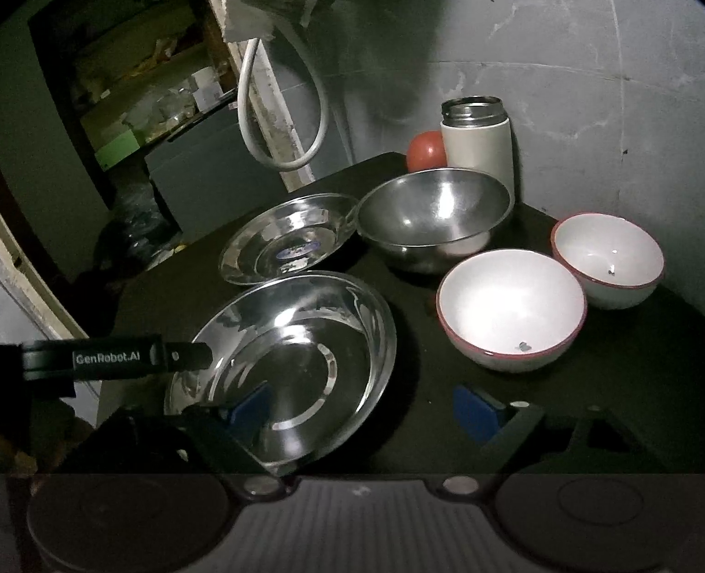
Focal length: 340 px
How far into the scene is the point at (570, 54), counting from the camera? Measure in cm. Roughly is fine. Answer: Depth: 17 cm.
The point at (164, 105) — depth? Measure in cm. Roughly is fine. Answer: It's roughly 143 cm from the lens.
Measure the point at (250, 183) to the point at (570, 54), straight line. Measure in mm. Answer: approx 1002 mm
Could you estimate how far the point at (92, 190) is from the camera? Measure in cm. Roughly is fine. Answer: About 139 cm.
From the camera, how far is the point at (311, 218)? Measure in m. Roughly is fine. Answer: Around 0.38 m.
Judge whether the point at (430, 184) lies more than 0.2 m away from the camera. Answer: yes
